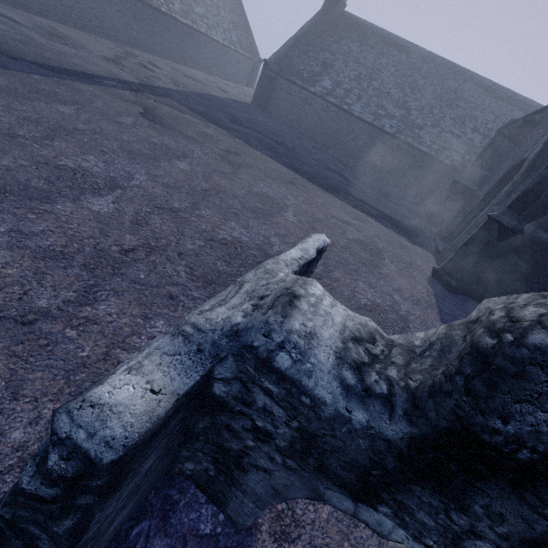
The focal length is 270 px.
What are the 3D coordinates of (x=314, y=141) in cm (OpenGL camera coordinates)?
(323, 1052, -2178)

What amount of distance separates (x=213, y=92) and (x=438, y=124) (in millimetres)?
16843

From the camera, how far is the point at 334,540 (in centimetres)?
251

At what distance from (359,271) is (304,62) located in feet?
75.1

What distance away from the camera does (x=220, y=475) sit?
7.14 feet

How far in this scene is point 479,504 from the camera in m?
1.17

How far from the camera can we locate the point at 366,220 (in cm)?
1080

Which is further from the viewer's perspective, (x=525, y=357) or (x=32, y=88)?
(x=32, y=88)

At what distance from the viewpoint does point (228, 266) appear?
4.96 m

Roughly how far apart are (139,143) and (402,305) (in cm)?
813

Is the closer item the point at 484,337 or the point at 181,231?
the point at 484,337

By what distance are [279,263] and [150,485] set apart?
190 cm

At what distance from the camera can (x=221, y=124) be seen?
1320 centimetres

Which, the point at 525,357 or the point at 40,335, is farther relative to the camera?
the point at 40,335

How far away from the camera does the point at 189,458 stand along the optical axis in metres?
2.24

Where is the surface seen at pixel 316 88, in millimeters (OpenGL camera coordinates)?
(3326, 14546, -21500)

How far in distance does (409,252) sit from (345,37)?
23.0m

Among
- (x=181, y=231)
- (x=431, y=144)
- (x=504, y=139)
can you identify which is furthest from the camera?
(x=431, y=144)

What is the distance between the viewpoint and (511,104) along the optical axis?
843 inches

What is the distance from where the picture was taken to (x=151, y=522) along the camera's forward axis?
212 centimetres

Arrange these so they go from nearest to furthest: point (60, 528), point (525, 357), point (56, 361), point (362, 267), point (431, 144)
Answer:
point (525, 357)
point (60, 528)
point (56, 361)
point (362, 267)
point (431, 144)

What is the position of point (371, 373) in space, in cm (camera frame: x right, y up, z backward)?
(52, -53, -145)

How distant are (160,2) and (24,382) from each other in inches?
1135
